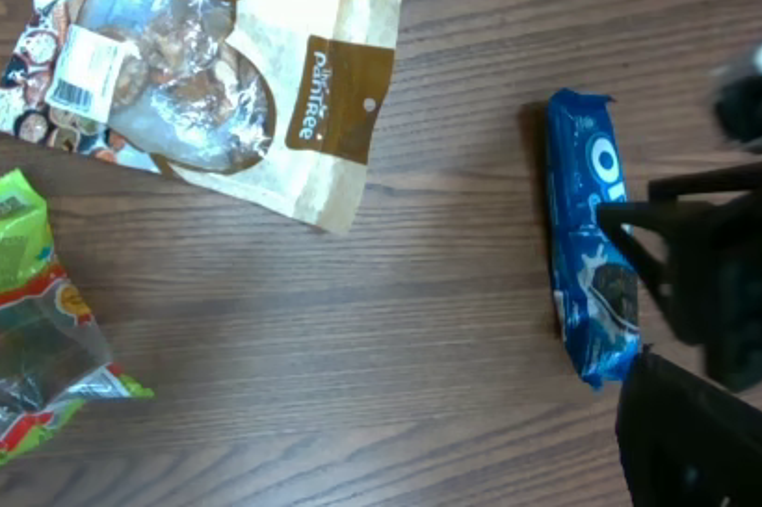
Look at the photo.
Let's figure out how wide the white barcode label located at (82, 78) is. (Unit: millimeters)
33
